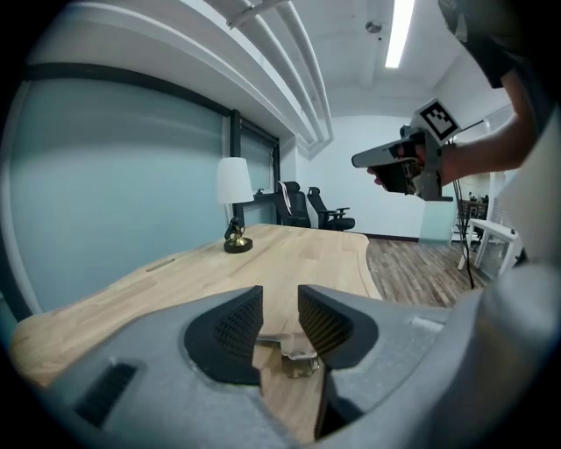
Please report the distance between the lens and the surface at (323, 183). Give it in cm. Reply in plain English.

The estimated depth of the surface at (323, 183) from the camera is 252.5 cm.

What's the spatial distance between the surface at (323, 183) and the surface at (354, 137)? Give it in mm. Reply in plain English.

The surface at (354, 137) lies at a distance from the surface at (323, 183) of about 1120 mm.

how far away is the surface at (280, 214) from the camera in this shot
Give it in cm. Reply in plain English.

The camera is separated from the surface at (280, 214) by 156.1 cm.

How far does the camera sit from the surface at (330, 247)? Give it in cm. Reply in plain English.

The distance between the lens and the surface at (330, 247) is 57.4 cm.

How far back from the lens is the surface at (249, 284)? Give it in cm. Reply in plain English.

Relative to the camera, the surface at (249, 284) sits at a depth of 35.2 cm.

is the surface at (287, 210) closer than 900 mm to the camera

no

